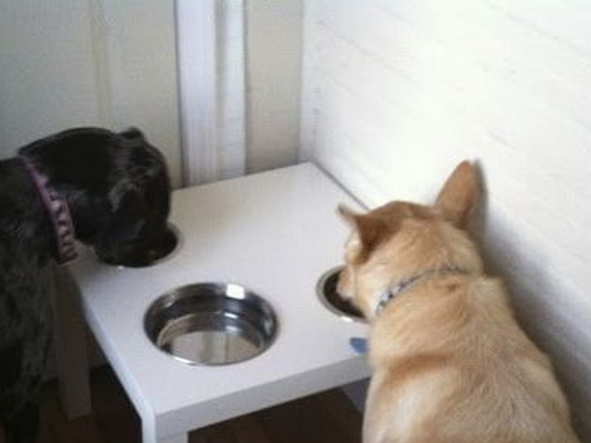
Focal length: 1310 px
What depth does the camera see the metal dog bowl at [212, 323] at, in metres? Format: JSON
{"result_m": 2.11}
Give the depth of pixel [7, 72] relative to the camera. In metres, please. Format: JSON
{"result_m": 2.08}
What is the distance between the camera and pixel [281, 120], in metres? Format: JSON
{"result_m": 2.35}
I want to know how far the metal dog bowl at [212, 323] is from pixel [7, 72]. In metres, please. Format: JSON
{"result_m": 0.51}
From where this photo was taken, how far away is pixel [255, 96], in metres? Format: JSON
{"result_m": 2.28}
